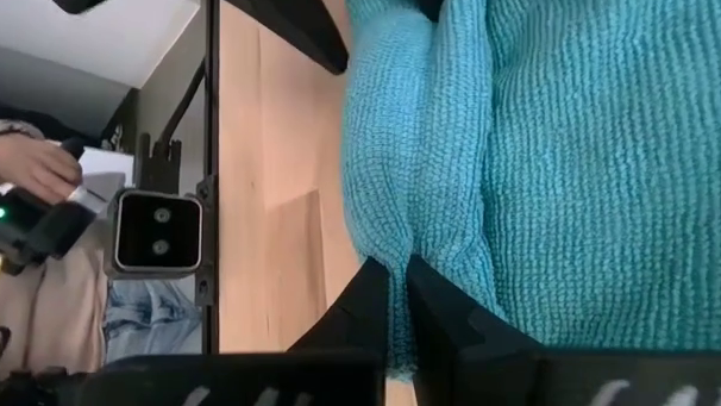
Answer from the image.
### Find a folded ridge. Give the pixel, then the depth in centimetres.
(389, 235), 10.3 cm

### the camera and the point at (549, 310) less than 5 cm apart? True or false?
false

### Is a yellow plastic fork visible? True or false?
false

